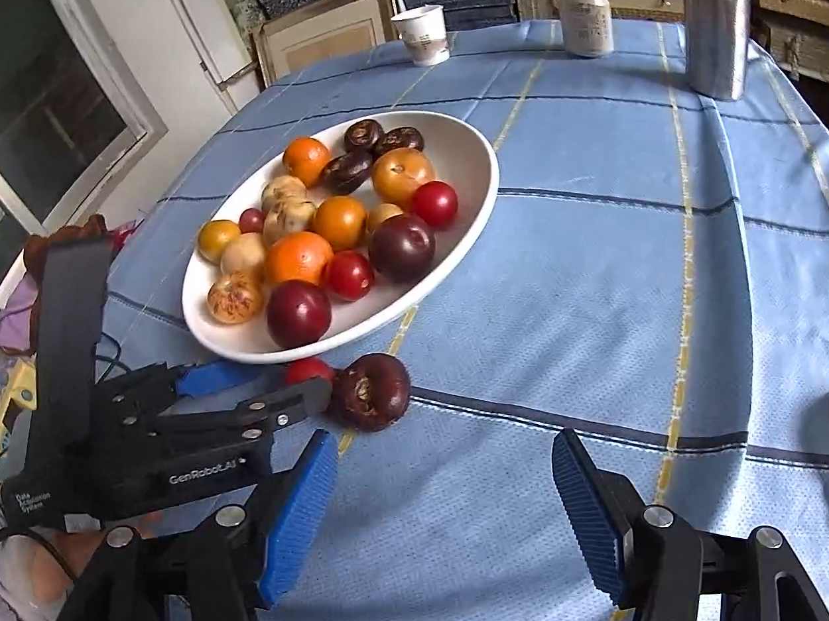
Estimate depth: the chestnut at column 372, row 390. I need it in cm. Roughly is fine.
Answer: 20 cm
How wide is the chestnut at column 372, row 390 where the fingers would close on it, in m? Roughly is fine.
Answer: 0.04 m
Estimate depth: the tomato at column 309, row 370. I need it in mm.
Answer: 212 mm
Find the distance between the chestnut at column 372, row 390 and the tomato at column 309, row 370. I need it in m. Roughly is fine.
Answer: 0.04 m
